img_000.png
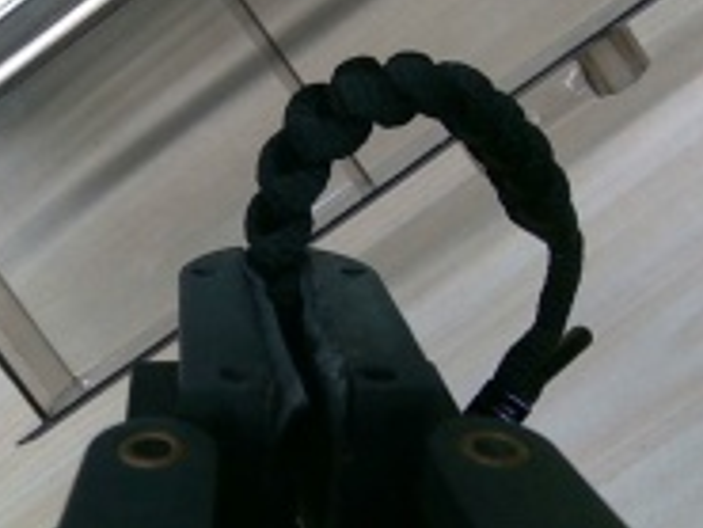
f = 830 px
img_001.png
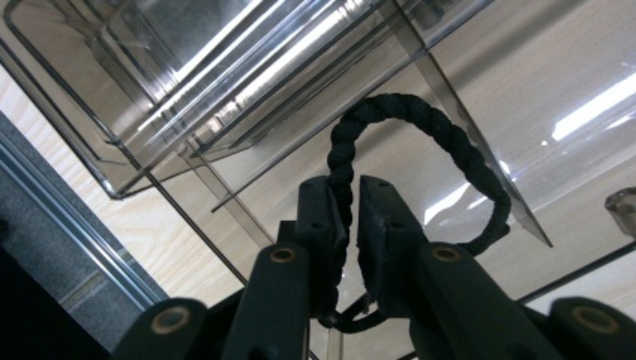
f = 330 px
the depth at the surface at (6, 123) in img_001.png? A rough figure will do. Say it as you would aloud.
Seventy-nine centimetres
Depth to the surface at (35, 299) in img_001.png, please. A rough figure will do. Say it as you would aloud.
Seventy-six centimetres
